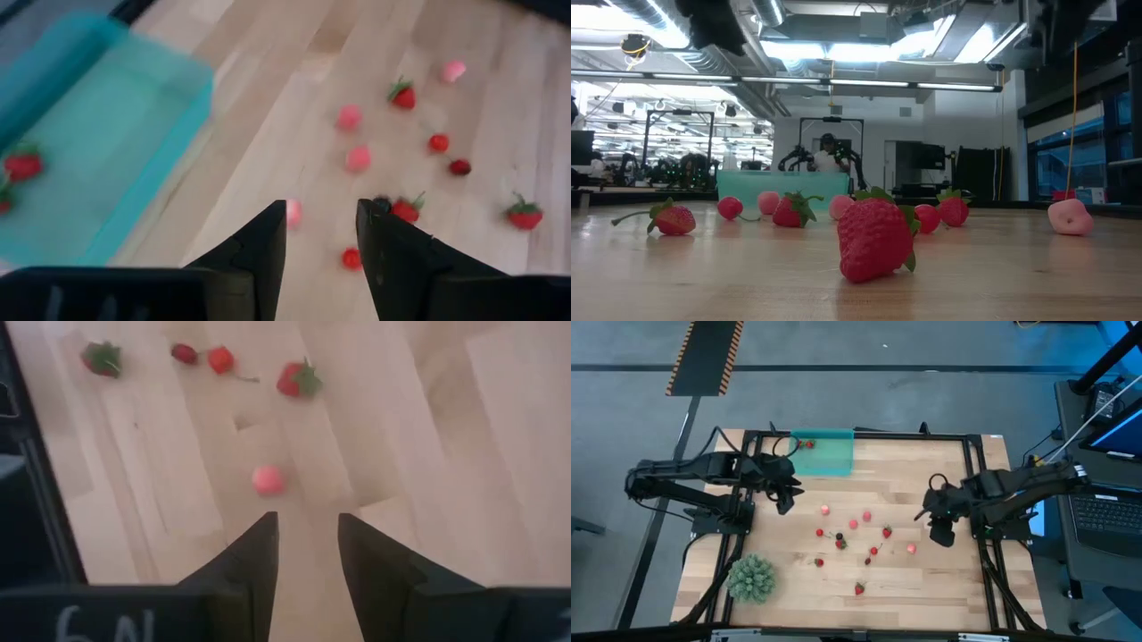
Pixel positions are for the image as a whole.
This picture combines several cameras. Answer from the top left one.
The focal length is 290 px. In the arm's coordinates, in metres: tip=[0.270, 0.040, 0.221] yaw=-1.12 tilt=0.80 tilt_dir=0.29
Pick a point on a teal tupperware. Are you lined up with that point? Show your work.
Teal tupperware: at (98, 152)
Going straight down, the gripper lands at: (264, 269)
Gap right in the image ≈ -0.199 m
Gap up in the image ≈ 0.125 m
Image right, in the arm's axes = (cos(yaw), sin(yaw)) = (cos(-1.12), sin(-1.12)) = (0.436, -0.900)
Image up, in the arm's axes = (-sin(yaw), cos(yaw)) = (0.900, 0.436)
Move = gap right × image right + gap up × image up = -0.199 × (0.436, -0.900) + 0.125 × (0.900, 0.436) = (0.026, 0.234) m
New position = tip + move = (0.270, 0.040) + (0.026, 0.234) = (0.296, 0.274) m
Distance to move = √(0.026² + 0.234²) = 0.235 m
Lined up (within 0.02 m)? 0.235 ≥ 0.02, so no
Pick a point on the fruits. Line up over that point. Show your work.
Fruits: at (21, 166)
Going straight down, the gripper lands at: (264, 269)
Gap right in the image ≈ -0.258 m
Gap up in the image ≈ 0.094 m
Image right, in the arm's axes = (cos(yaw), sin(yaw)) = (cos(-1.12), sin(-1.12)) = (0.436, -0.900)
Image up, in the arm's axes = (-sin(yaw), cos(yaw)) = (0.900, 0.436)
Move = gap right × image right + gap up × image up = -0.258 × (0.436, -0.900) + 0.094 × (0.900, 0.436) = (-0.028, 0.273) m
New position = tip + move = (0.270, 0.040) + (-0.028, 0.273) = (0.242, 0.313) m
Distance to move = √((-0.028)² + 0.273²) = 0.274 m
Lined up before the move (within 0.02 m)? 0.274 ≥ 0.02, so no
